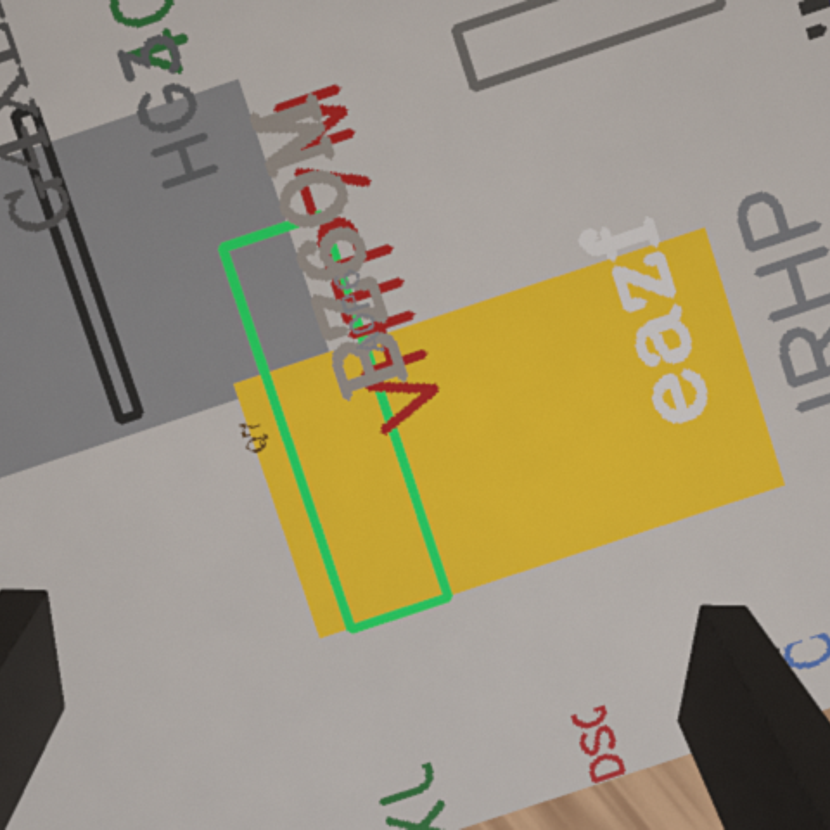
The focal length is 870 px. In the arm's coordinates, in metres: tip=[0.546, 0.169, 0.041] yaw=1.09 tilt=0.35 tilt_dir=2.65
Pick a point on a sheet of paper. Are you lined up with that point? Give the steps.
Sheet of paper: at (341, 384)
Going straight down, the gripper lands at: (374, 544)
Gap right in the picture ≈ -0.007 m
Gap up in the picture ≈ 0.030 m
Picture right, in the arm's axes = (cos(yaw), sin(yaw)) = (cos(1.09), sin(1.09)) = (0.462, 0.887)
Picture up, in the arm's axes = (-sin(yaw), cos(yaw)) = (-0.887, 0.462)
Move = gap right × picture right + gap up × picture up = -0.007 × (0.462, 0.887) + 0.030 × (-0.887, 0.462) = (-0.030, 0.008) m
Goal = tip + move = (0.546, 0.169) + (-0.030, 0.008) = (0.516, 0.177) m
Distance to move = √((-0.030)² + 0.008²) = 0.031 m
Lined up (within 0.02 m)? 0.031 ≥ 0.02, so no
